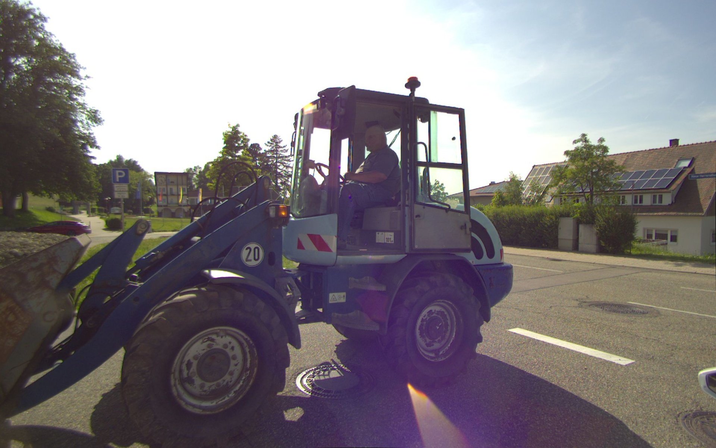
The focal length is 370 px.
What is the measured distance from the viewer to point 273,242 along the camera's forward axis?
3.22 meters

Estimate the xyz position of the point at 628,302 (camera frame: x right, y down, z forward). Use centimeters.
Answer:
(506, 138, 694)

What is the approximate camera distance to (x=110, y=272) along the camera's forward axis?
9.25 ft

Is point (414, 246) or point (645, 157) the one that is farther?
point (645, 157)

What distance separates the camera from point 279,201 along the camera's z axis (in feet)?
11.3

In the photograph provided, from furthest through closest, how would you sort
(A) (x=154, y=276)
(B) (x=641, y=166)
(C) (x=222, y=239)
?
(B) (x=641, y=166)
(A) (x=154, y=276)
(C) (x=222, y=239)

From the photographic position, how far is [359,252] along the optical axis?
3.39m

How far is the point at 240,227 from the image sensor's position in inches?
119

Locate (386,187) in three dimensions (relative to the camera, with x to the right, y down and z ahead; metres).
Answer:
(0.27, -0.39, 3.79)

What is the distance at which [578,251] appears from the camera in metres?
15.9

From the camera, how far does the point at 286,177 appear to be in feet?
11.6

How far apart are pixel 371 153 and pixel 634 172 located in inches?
1677

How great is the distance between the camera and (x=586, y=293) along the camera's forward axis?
772 cm

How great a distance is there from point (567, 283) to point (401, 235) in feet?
23.1

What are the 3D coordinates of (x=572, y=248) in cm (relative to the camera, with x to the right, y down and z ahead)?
(965, 97, 1672)

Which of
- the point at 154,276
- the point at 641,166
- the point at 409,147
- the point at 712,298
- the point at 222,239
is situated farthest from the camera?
the point at 641,166

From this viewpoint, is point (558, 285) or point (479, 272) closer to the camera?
point (479, 272)

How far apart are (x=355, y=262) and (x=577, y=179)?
58.9 feet

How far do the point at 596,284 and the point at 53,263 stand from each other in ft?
33.0

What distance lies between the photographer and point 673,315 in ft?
19.7

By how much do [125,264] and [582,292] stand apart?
27.5 ft

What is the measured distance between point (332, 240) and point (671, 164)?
43.8 m
